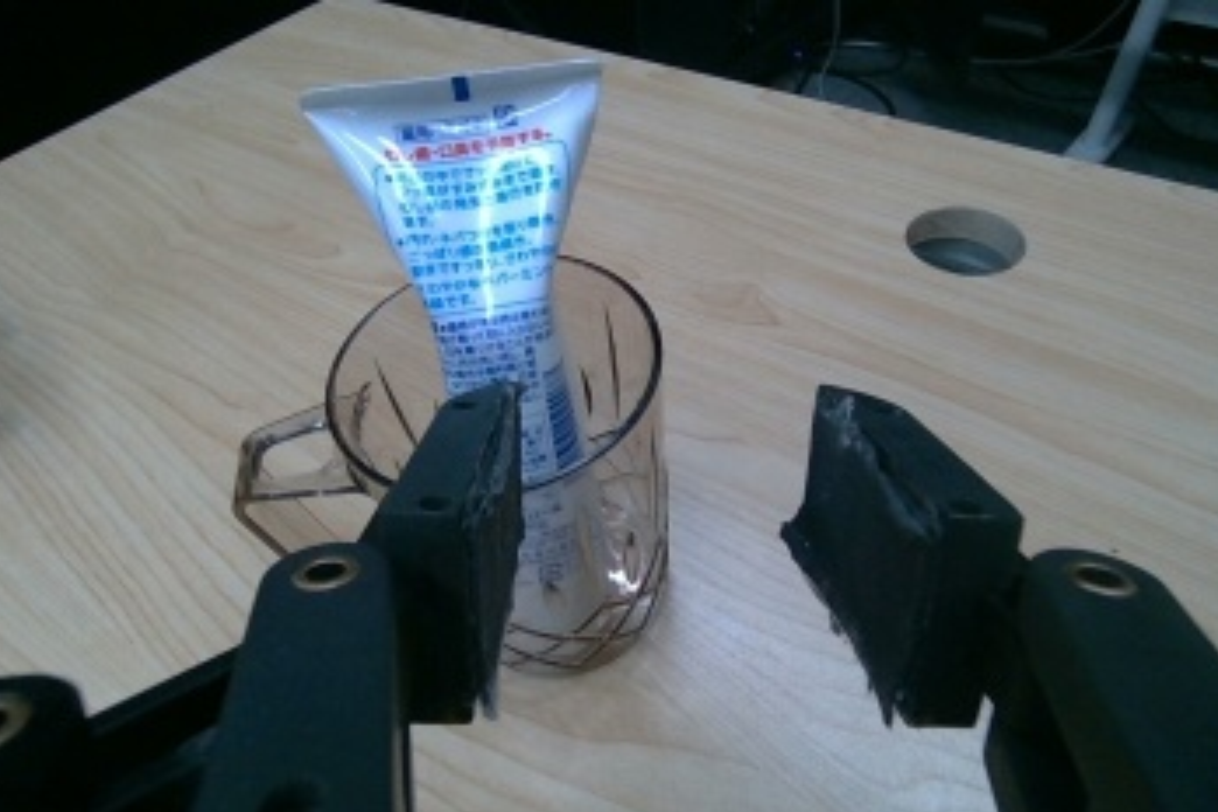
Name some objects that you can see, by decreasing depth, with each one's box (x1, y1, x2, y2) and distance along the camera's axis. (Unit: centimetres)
clear glass mug: [234, 256, 668, 672], 19.1 cm
white toothpaste tube: [301, 60, 606, 634], 15.9 cm

